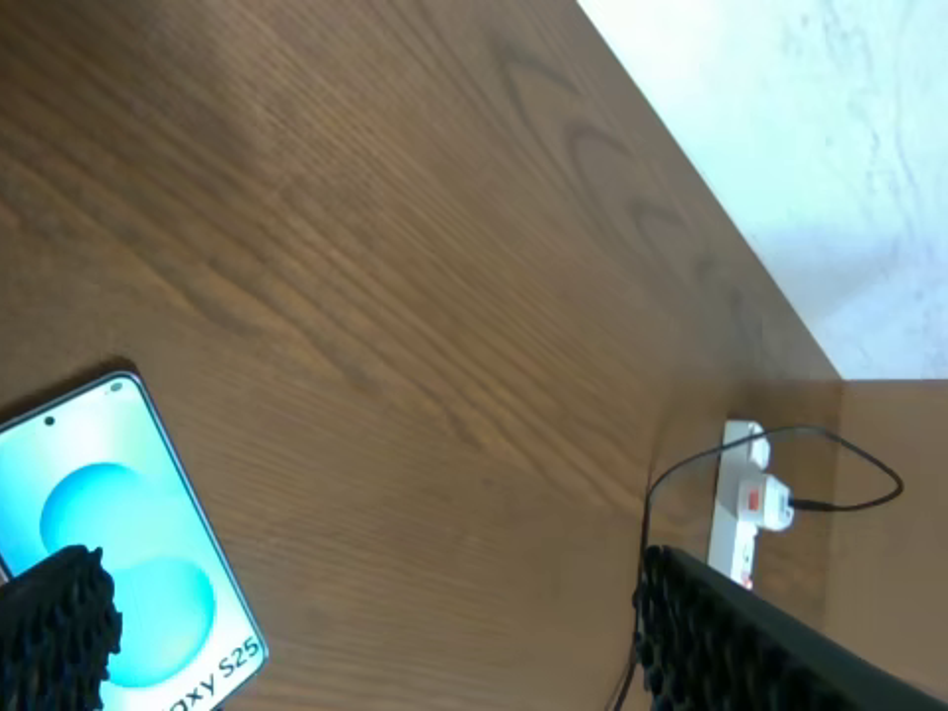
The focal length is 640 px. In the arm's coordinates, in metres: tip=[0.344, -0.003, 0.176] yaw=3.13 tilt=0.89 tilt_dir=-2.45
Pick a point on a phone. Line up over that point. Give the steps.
Phone: at (76, 516)
Where the gripper would land: (36, 475)
Offset right in the image ≈ 0.013 m
Offset up in the image ≈ -0.015 m
Image right, in the arm's axes = (cos(yaw), sin(yaw)) = (cos(3.13), sin(3.13)) = (-1.000, 0.012)
Image up, in the arm's axes = (-sin(yaw), cos(yaw)) = (-0.012, -1.000)
Move = offset right × image right + offset up × image up = 0.013 × (-1.000, 0.012) + (-0.015) × (-0.012, -1.000) = (-0.013, 0.015) m
Goal = tip + move = (0.344, -0.003) + (-0.013, 0.015) = (0.331, 0.012) m
Length of the move = √((-0.013)² + 0.015²) = 0.01985 m
Lined up before moving (within 0.02 m)? 0.01985 < 0.02, so yes
